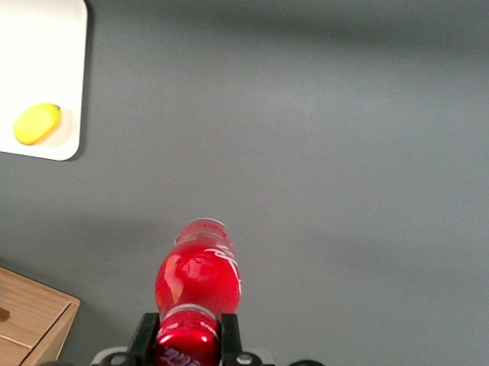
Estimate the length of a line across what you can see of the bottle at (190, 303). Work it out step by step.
Real size ≈ 4.3 cm
Edge pixels: (156, 303), (236, 305)
Size in the image = √((236 − 156)² + (305 − 303)²) = 80 px
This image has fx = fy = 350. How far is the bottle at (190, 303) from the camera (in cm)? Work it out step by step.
Depth = focal length × real size / size in the image = 350 × 4.3 / 80 = 18.8 cm
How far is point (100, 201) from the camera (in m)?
0.614
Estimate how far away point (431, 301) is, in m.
0.673
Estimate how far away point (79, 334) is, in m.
0.683
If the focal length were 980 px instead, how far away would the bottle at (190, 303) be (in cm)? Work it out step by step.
Depth = focal length × real size / size in the image = 980 × 4.3 / 80 = 52.7 cm
